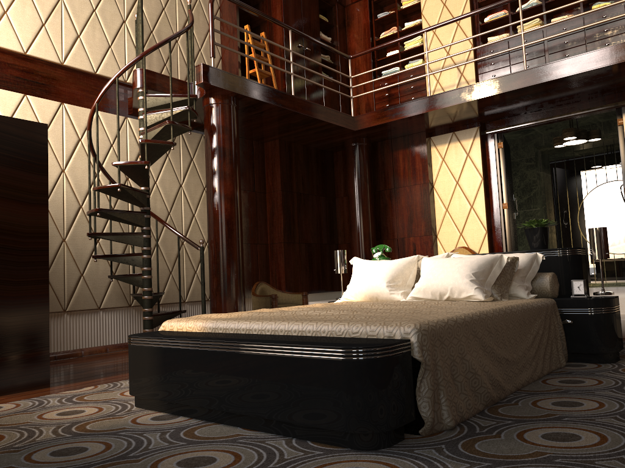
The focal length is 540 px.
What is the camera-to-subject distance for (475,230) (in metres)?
5.97

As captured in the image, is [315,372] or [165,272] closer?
[315,372]

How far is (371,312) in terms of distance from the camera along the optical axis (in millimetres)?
2364

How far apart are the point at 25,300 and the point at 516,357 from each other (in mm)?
2618

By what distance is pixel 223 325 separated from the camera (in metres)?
2.42

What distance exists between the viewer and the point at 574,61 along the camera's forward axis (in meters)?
4.69

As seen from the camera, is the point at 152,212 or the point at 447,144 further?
the point at 447,144

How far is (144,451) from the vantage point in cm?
177

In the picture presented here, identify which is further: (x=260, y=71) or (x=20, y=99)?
(x=260, y=71)

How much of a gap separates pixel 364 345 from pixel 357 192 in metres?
4.82

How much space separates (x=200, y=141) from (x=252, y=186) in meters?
0.84

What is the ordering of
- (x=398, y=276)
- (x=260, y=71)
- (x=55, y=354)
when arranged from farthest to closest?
(x=260, y=71) > (x=55, y=354) > (x=398, y=276)

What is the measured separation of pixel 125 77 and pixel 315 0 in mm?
2893

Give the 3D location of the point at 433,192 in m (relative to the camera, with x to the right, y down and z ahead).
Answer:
(1.40, -0.49, 6.31)

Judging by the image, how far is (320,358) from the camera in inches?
68.9

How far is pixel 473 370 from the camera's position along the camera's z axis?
6.72 feet

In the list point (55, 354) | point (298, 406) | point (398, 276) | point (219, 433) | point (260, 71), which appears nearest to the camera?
point (298, 406)

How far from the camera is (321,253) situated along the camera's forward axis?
6.76 metres

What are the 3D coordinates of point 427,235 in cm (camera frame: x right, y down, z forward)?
(133, 2, 625)

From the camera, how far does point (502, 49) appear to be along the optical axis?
5.92m

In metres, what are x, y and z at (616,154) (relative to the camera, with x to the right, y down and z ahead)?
(3.83, -1.01, 6.83)

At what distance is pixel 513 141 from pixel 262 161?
3.47 meters

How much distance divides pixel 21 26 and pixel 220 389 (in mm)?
3828
